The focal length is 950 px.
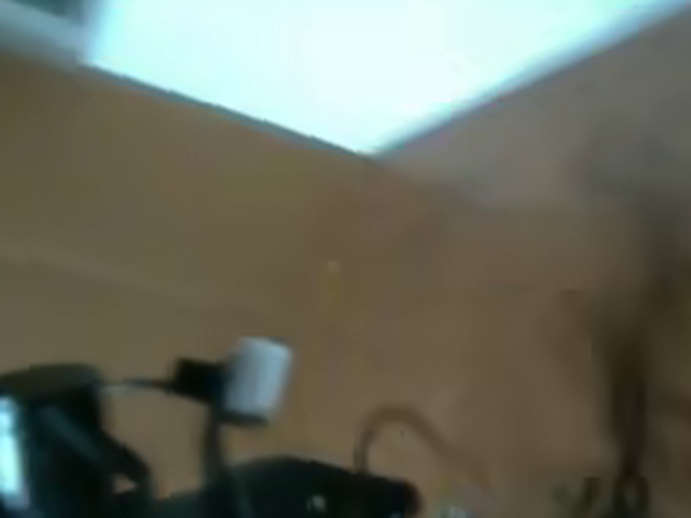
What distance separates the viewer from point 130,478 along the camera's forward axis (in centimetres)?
46.4

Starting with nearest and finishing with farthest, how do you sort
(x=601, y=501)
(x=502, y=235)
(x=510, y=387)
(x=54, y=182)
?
(x=601, y=501) → (x=510, y=387) → (x=502, y=235) → (x=54, y=182)

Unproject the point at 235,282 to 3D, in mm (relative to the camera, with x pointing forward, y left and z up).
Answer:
(1132, 128, -28)

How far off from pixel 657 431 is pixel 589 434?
0.214ft

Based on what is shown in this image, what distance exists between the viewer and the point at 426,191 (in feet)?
3.092

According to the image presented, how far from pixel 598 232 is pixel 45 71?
69.4 centimetres

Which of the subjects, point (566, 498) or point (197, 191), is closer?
point (566, 498)

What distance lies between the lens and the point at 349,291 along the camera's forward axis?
108.5 cm

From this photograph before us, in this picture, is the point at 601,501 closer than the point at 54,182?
Yes

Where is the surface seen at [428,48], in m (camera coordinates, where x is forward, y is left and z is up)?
(0.833, -0.074, 0.185)

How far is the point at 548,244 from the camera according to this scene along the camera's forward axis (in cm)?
69.7

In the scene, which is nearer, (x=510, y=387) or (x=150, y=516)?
(x=150, y=516)

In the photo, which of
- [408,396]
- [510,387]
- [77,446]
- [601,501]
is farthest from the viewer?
[408,396]

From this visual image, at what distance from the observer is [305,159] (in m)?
1.168

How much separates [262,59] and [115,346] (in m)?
0.361

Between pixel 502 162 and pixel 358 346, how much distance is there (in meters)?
0.299

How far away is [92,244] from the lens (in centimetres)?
108.0

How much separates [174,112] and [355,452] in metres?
0.453

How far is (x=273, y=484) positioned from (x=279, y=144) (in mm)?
732

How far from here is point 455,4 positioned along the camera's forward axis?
29.16 inches

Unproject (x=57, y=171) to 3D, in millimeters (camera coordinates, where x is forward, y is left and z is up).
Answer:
(1073, 319, 98)

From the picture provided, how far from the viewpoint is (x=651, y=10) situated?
2.143 ft

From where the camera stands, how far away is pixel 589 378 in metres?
0.609
